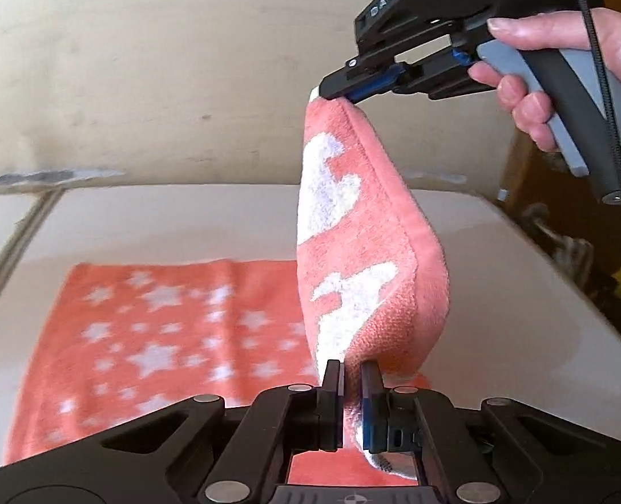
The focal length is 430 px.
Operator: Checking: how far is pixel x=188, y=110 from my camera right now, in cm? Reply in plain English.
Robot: That's 51.1 cm.
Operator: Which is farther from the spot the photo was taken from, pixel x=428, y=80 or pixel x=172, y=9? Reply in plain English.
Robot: That would be pixel x=172, y=9.
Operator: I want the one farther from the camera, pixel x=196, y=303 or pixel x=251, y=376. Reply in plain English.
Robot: Pixel x=196, y=303 is the more distant one.
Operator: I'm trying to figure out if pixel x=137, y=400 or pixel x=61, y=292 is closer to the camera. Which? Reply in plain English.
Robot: I'd say pixel x=137, y=400.
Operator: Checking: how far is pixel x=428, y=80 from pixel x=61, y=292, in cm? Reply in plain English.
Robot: Roughly 33.4 cm in a straight line.
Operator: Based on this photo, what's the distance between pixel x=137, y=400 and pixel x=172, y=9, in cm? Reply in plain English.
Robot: I'd say 42.2 cm.
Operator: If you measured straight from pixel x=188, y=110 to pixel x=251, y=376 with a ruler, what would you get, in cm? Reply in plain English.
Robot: Approximately 36.8 cm.
